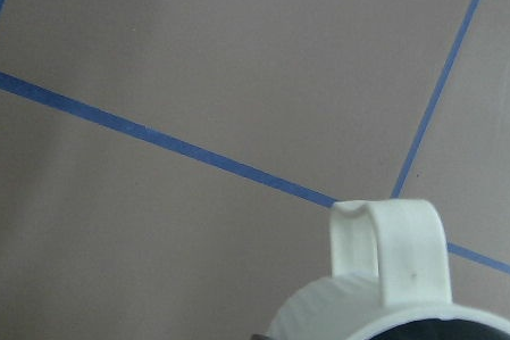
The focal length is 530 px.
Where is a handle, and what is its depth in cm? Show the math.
Position in the image: (391, 240)
Opposite edges: (387, 200), (392, 304)
Size in pixels = √((392 − 387)² + (304 − 200)²) = 104 px
Real size ≈ 3.0 cm
Depth = focal length × real size ÷ size in pixels = 530 × 3.0 ÷ 104 = 15.3 cm
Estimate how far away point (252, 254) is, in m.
0.45
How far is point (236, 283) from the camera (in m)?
0.45
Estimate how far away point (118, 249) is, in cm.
38.9
